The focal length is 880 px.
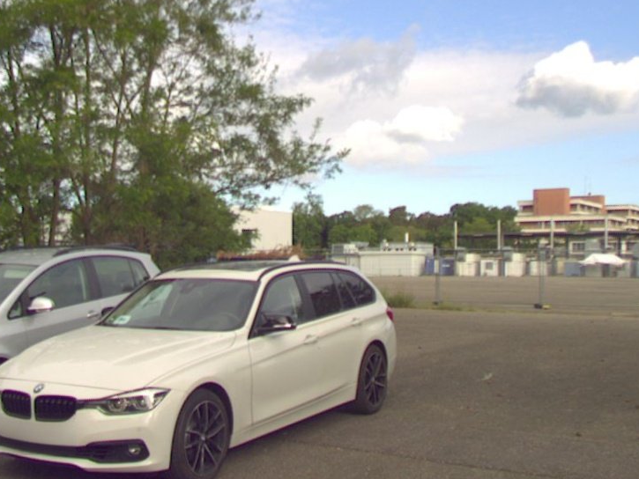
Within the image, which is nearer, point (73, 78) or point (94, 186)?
point (73, 78)

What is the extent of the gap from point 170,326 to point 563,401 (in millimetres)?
4260

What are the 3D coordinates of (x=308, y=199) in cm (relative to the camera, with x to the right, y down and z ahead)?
(-28, -85, 1944)

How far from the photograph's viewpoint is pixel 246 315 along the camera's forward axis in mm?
7126

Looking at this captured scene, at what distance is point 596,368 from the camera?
11.0 m

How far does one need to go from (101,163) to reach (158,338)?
7.75 metres

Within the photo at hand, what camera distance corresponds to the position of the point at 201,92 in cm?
1942

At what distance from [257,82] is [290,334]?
14946 millimetres

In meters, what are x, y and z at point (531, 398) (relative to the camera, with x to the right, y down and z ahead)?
(2.03, 1.51, 8.96)

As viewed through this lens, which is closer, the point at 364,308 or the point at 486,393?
the point at 364,308

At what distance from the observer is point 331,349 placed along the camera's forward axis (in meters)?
7.56

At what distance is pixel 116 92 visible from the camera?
746 inches

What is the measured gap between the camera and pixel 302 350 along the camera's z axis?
7.04 meters

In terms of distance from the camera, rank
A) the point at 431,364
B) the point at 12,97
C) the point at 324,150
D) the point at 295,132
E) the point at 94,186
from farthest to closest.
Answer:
the point at 295,132
the point at 324,150
the point at 94,186
the point at 12,97
the point at 431,364

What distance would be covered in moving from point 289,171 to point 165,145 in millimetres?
3404

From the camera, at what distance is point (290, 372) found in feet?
22.7

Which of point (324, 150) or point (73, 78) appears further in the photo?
point (324, 150)

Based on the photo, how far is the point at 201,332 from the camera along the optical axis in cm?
628

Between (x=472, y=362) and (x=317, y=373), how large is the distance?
4703 millimetres

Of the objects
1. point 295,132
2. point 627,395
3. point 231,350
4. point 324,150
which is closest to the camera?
point 231,350

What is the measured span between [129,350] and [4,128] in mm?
9096

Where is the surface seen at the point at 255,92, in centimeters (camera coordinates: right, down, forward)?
(-148, -324, 1989)

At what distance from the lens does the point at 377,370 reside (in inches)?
336
